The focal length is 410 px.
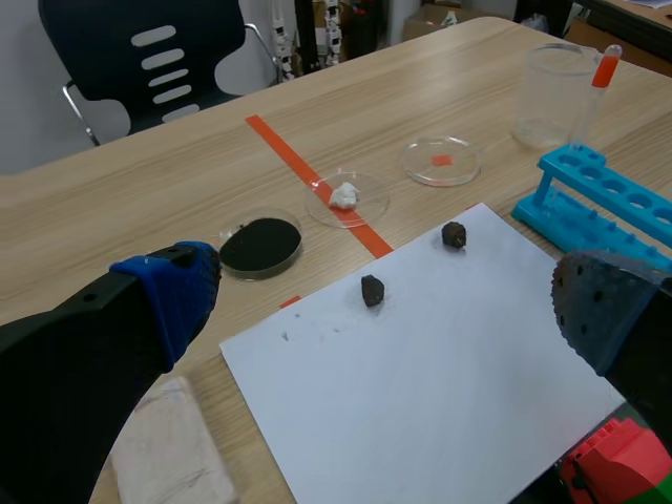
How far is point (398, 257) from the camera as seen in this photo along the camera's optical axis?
395 mm

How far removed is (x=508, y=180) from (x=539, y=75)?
0.120 metres

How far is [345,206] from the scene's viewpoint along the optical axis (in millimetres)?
439

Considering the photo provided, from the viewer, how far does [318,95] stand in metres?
0.616

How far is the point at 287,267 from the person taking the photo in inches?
15.58

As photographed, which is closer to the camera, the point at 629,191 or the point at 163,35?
the point at 629,191

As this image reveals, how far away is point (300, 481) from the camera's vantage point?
0.270m

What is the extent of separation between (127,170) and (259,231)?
0.223 m

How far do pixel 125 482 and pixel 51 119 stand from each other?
1061 millimetres

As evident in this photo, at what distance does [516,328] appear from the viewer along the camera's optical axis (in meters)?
0.338

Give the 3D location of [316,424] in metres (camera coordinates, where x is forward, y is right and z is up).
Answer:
(0.295, -0.017, -0.118)

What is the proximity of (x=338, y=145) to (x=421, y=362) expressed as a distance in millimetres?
313

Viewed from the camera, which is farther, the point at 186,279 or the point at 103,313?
the point at 186,279

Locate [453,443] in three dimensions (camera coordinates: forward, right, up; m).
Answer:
(0.282, 0.078, -0.126)

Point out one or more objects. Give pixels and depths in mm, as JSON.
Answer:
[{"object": "white paper sheet", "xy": [420, 356], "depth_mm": 326}]

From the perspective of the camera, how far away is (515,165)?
481 millimetres

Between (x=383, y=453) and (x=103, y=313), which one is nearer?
(x=103, y=313)

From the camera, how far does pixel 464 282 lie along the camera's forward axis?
14.60 inches
